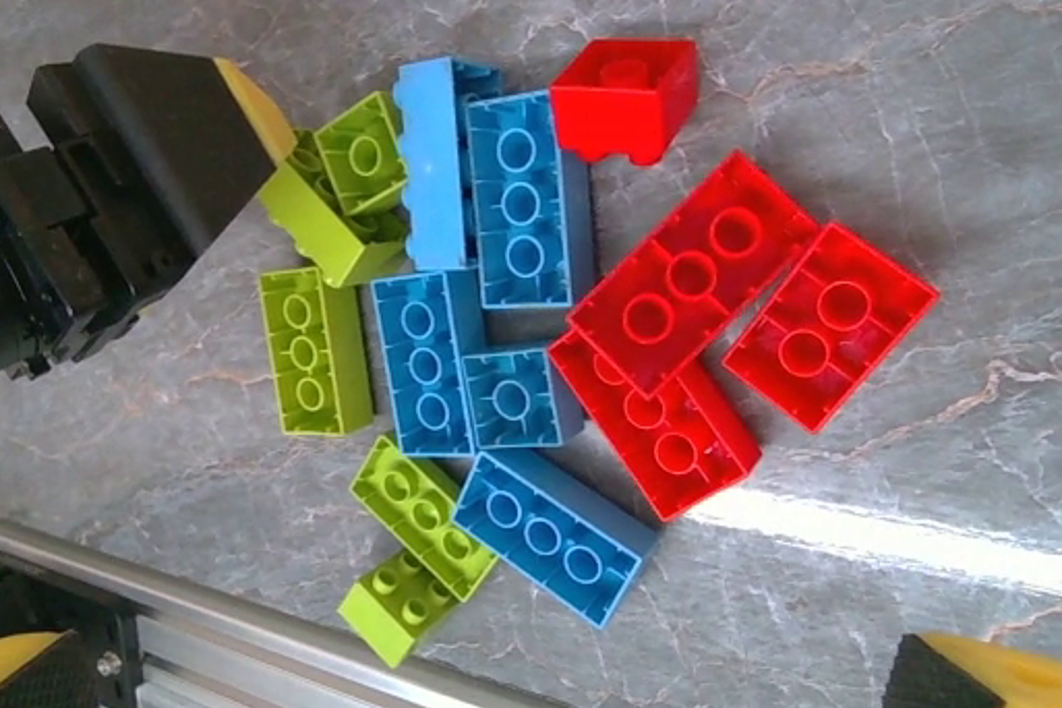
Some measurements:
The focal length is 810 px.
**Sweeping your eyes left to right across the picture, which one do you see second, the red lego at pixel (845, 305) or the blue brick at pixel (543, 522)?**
the red lego

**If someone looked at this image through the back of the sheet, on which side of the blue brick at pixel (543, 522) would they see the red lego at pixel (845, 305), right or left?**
left

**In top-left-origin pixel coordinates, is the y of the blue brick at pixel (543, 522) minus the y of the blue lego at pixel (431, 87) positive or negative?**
positive

